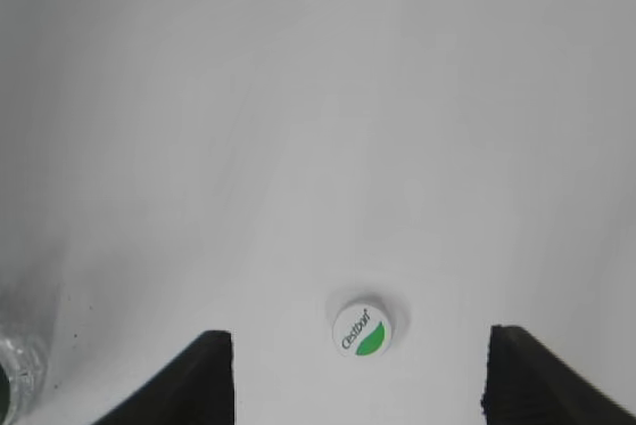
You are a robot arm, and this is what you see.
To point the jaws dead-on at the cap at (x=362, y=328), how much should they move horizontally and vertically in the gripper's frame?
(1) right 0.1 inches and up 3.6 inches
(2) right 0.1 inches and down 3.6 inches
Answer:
(2)
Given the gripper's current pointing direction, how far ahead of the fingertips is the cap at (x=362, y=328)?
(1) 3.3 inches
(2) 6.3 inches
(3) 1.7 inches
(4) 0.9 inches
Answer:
(2)
